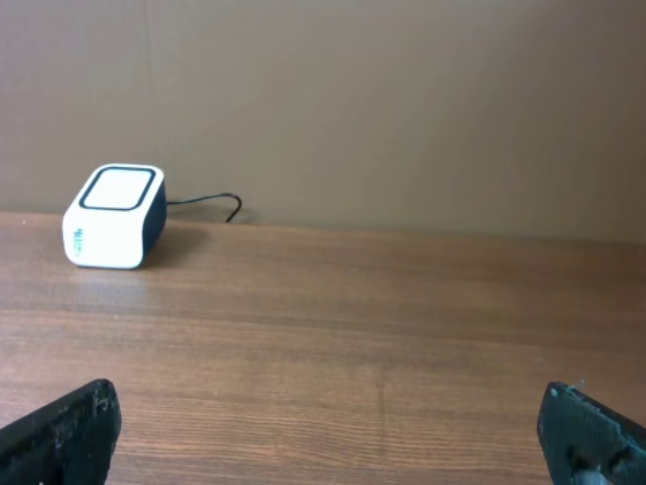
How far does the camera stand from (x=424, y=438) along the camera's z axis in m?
0.311

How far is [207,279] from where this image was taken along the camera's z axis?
1.609ft

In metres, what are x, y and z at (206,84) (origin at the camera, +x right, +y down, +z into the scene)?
(-0.149, -0.203, 0.561)

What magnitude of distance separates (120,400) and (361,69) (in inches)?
17.74

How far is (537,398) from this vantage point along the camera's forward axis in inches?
13.80

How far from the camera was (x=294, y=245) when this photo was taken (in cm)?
57.5

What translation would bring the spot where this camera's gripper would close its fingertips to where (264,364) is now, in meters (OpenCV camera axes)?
(-0.051, 0.069, 0.277)

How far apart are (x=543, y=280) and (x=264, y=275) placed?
337mm

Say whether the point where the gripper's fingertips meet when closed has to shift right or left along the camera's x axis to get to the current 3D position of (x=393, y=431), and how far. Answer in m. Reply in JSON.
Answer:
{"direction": "right", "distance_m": 0.050}

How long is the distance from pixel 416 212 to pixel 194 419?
424 mm

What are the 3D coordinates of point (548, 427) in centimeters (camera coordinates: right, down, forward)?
(4.7, 3.9, 9.0)

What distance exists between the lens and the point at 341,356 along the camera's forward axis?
1.266 ft

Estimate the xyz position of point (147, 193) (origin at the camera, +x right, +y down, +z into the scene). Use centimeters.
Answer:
(-20.6, -5.8, 51.5)

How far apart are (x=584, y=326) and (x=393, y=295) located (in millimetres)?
198

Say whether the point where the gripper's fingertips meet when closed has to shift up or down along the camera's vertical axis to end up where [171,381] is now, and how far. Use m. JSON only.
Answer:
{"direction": "down", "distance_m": 0.076}

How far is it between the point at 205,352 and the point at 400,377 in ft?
0.554

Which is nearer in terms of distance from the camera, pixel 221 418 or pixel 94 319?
pixel 221 418

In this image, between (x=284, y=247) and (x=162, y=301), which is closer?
(x=162, y=301)

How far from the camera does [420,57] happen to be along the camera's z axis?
54.2 centimetres

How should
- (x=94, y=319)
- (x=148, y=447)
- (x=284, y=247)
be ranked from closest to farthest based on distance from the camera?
(x=148, y=447), (x=94, y=319), (x=284, y=247)

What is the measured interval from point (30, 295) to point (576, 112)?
68.1 cm

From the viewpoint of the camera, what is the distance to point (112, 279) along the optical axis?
480 mm

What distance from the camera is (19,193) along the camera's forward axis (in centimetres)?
62.9

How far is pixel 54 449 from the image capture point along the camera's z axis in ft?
0.243

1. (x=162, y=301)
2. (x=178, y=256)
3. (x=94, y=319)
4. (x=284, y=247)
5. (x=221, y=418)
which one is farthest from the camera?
(x=284, y=247)

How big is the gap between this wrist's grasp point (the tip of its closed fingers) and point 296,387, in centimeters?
26.8

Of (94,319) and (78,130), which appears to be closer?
(94,319)
